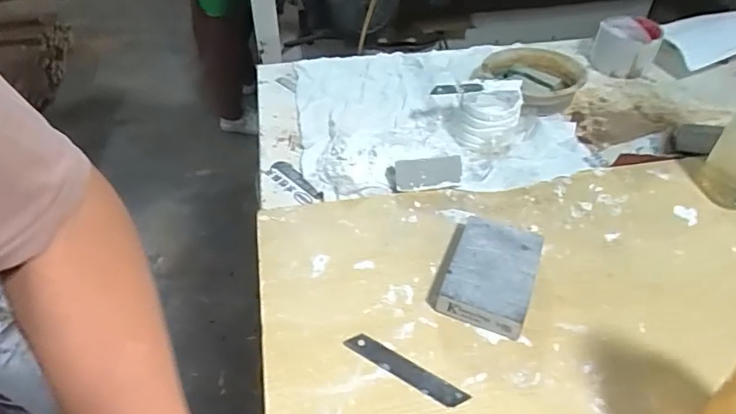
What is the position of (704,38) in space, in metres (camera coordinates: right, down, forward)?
(0.470, -0.235, 0.742)

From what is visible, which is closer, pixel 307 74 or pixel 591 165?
pixel 591 165

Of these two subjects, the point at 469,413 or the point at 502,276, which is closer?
the point at 469,413

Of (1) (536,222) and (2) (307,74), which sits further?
(2) (307,74)

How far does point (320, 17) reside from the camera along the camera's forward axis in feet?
4.370

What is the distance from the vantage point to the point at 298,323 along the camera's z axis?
428mm

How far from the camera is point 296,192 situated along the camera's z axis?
572mm

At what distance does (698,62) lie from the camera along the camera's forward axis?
0.738 meters

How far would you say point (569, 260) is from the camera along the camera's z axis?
48.7cm

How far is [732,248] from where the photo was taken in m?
0.501

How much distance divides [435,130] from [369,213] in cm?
16.3

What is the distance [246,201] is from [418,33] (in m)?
0.874

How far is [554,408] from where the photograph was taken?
0.383m

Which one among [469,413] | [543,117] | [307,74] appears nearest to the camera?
[469,413]

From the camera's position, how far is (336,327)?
427 mm

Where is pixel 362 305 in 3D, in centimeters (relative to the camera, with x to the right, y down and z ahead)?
(-0.5, 8.4, 44.2)

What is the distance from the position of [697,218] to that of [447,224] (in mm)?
246

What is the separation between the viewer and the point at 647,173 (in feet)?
1.869

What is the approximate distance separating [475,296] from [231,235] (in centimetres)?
150.5

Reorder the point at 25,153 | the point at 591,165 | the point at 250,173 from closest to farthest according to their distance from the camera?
the point at 25,153 → the point at 591,165 → the point at 250,173

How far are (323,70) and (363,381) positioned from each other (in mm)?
491

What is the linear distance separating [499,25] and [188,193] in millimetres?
1318

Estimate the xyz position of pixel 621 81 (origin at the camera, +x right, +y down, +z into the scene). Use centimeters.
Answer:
(35.4, -17.6, 74.0)
